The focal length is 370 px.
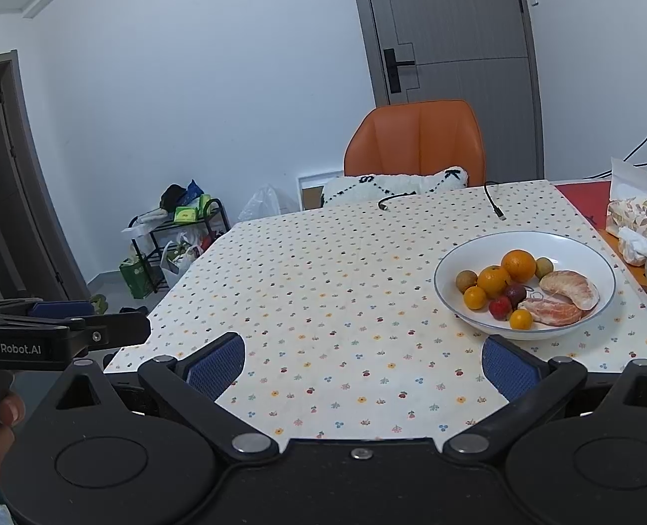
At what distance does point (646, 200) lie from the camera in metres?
0.369

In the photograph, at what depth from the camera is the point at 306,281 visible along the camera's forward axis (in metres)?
0.547

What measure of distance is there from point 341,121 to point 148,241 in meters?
1.450

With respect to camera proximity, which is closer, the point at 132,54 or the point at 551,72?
the point at 551,72

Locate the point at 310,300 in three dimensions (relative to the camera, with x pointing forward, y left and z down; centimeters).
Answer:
(49.9, 1.7, 5.1)

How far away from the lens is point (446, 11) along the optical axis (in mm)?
1493

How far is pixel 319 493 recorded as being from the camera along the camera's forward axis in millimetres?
47

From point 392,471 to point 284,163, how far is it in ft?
6.857

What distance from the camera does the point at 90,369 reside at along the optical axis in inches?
3.08

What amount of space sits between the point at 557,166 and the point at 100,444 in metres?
2.008

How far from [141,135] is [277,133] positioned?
933mm

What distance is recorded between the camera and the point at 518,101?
1.639m

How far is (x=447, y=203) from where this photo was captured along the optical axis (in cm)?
69.3

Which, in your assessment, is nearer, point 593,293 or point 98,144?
point 593,293

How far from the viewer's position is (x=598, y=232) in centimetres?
44.7

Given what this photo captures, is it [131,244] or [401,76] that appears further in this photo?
[131,244]

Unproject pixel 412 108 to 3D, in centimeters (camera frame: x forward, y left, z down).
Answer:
(113.8, -29.0, -51.4)

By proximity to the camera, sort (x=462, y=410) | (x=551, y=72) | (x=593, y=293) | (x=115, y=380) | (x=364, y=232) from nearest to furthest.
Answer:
(x=115, y=380) → (x=462, y=410) → (x=593, y=293) → (x=364, y=232) → (x=551, y=72)

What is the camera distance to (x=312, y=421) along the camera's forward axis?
1.034 ft

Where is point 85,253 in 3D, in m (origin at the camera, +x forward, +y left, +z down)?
(2.598, 1.954, -0.049)

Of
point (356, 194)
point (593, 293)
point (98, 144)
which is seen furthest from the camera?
point (98, 144)

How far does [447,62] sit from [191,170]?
159.2cm

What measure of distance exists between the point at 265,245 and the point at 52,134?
2.633 m
